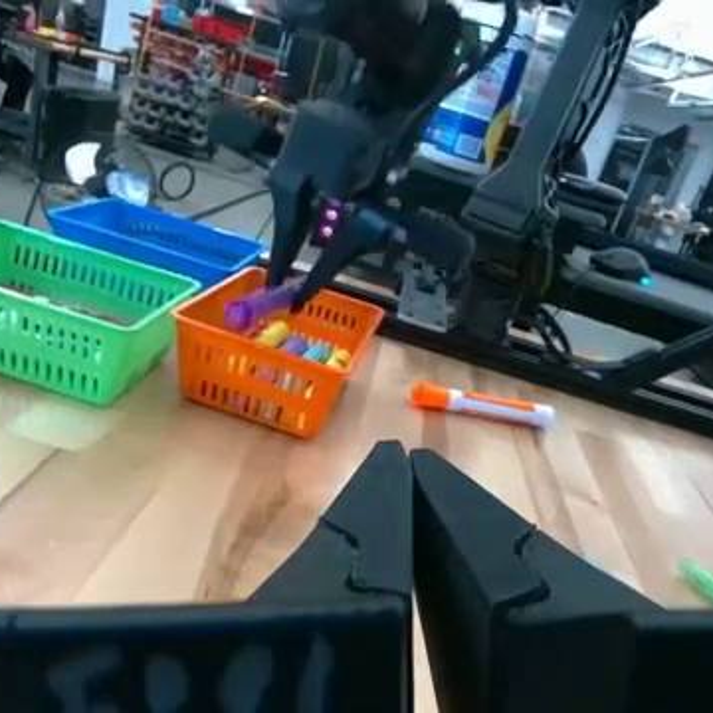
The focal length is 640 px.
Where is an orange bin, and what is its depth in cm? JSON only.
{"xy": [242, 377], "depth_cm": 38.0}
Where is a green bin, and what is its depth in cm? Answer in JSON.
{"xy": [22, 304], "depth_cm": 33.7}
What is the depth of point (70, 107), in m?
3.332
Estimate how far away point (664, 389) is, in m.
0.655
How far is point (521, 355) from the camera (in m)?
0.618
